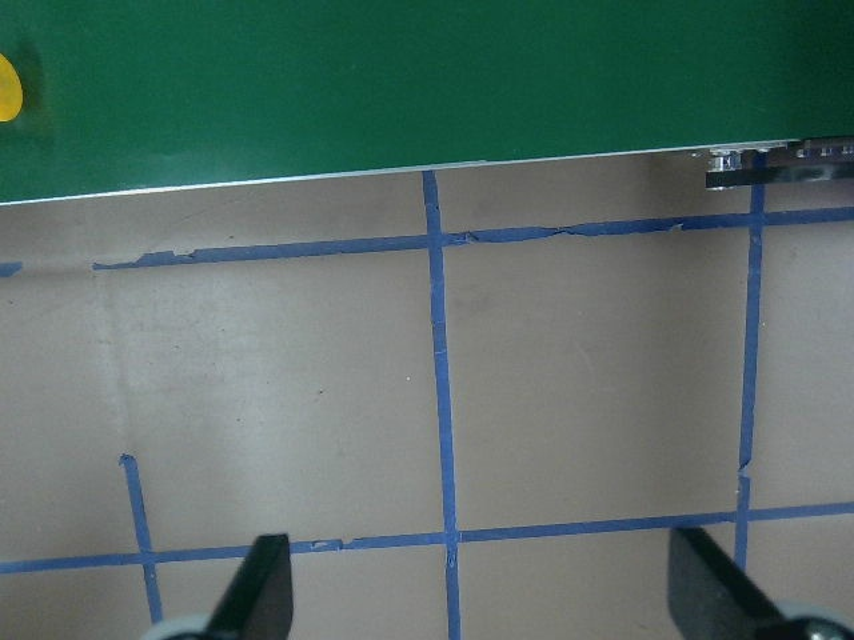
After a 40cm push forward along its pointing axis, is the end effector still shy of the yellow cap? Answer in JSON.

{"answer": false}

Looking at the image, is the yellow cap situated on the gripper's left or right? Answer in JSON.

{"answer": "left"}

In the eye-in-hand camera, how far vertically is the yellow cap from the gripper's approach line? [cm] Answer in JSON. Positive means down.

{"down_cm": -17.1}

